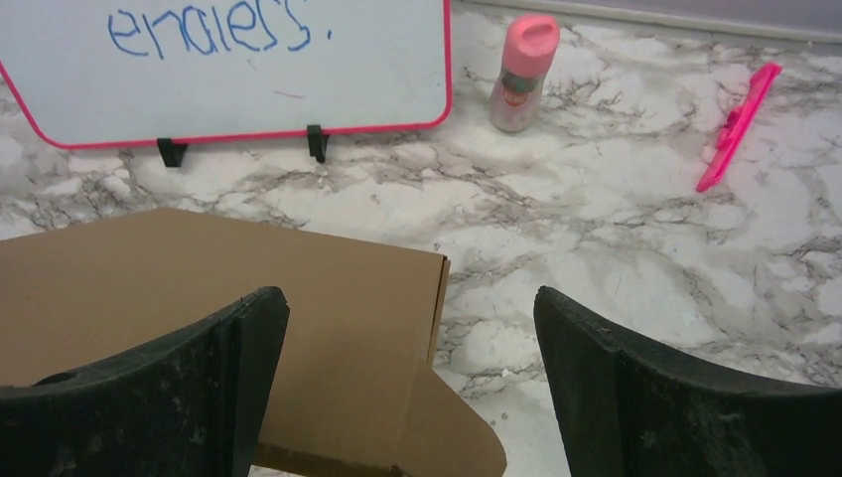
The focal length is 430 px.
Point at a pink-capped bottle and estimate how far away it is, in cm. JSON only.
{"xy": [533, 35], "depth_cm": 33.5}
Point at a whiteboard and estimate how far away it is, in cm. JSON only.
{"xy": [130, 72], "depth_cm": 39.7}
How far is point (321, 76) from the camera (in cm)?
39.8
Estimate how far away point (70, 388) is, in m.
0.063
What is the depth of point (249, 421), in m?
0.118
